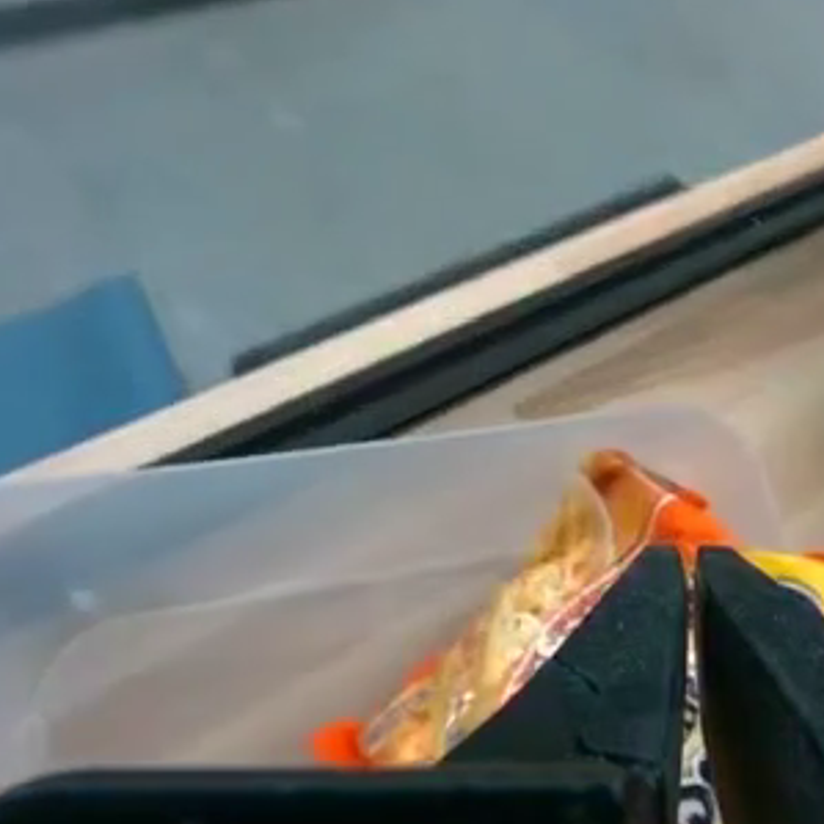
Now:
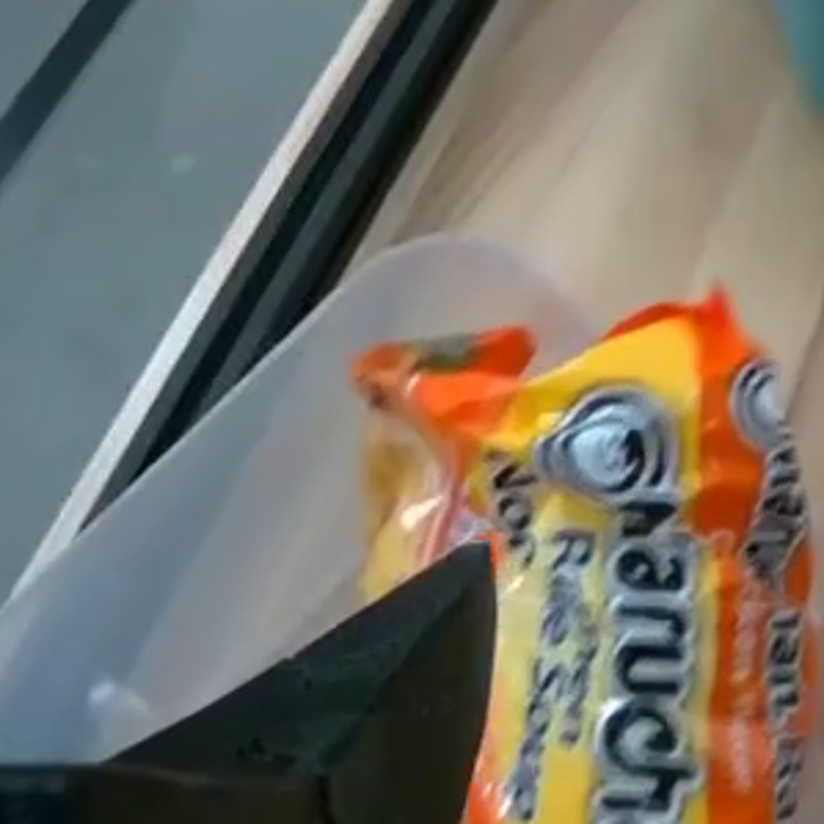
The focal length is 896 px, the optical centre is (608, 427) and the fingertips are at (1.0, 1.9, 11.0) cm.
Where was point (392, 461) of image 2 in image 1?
[580, 527]
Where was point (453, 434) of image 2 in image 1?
[659, 540]
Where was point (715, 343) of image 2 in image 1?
out of view
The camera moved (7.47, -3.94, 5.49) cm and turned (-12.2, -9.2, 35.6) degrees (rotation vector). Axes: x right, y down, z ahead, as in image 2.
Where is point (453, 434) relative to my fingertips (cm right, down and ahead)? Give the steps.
Same point in image 1: (659, 540)
Lens distortion: small
Corrected for the turn = (659, 540) rotated by (12.2, 9.2, -35.6) degrees = (797, 264)
Disparity in x = 797 - 453 = 344 px
Pixels from centre = 797 - 608 = 189 px
Depth = (focal length × move right - pixels from centre × move ahead) / disparity = (896 × 7.47 - 189 × 5.49) / 344 = (6693.12 - 1037.61) / 344 = 5655.51 / 344 = 16.4 cm
Right of the camera = (x - centre x) × depth / focal length = (453 - 608) × 16.4 / 896 = -2.8 cm
Down from the camera = (y - centre y) × depth / focal length = (434 - 427) × 16.4 / 896 = 0.1 cm
Offset = (right, down, depth) - fingertips = (-2.8, 0.1, 16.4) - (1.0, 1.9, 11.0) = (-3.8, -1.8, 5.4) cm
Between the fingers? no
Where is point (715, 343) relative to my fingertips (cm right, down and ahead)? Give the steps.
Same point in image 1: out of view, so can't triangulate
Estimated depth ≈ 14.3 cm
Right of the camera = (x - centre x) × depth / focal length = (715 - 608) × 14.3 / 896 = 1.7 cm
Down from the camera = (y - centre y) × depth / focal length = (343 - 427) × 14.3 / 896 = -1.3 cm
Offset = (right, down, depth) - fingertips = (1.7, -1.3, 14.3) - (1.0, 1.9, 11.0) = (0.7, -3.2, 3.3) cm
Between the fingers? no
